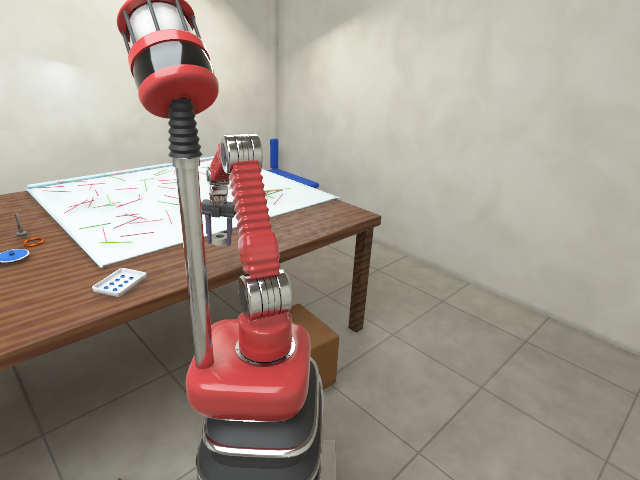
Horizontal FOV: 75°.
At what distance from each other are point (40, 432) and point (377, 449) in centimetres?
153.1

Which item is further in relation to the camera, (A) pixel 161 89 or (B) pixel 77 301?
(B) pixel 77 301

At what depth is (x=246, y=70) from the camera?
399.5 cm

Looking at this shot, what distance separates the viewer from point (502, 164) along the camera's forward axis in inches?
112.92

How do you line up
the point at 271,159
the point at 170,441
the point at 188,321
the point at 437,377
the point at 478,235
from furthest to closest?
1. the point at 271,159
2. the point at 478,235
3. the point at 188,321
4. the point at 437,377
5. the point at 170,441

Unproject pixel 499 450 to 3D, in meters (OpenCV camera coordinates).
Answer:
(0.823, 0.965, 1.918)

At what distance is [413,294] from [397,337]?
555 millimetres

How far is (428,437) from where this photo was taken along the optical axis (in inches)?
77.37

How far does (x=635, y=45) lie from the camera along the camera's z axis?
2.201m

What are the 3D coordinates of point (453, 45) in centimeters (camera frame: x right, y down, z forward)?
(92.4, -134.6, 289.5)

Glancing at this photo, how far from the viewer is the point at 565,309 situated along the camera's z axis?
2821 mm

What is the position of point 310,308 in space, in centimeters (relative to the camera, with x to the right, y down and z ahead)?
(-6.5, 47.2, 288.4)

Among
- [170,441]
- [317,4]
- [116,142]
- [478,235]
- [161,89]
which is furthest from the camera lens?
[317,4]

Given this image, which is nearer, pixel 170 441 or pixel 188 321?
pixel 170 441

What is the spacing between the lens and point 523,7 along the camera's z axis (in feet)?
8.292

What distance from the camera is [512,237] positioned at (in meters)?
2.953

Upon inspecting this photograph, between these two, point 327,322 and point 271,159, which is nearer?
point 327,322

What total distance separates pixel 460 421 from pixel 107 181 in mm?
2500

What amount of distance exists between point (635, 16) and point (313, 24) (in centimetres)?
244.5

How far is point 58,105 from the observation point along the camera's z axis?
3035 millimetres

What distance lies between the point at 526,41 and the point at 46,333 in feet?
9.493

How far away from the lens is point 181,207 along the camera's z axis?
94.6cm

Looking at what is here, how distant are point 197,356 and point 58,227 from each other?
1.386 metres
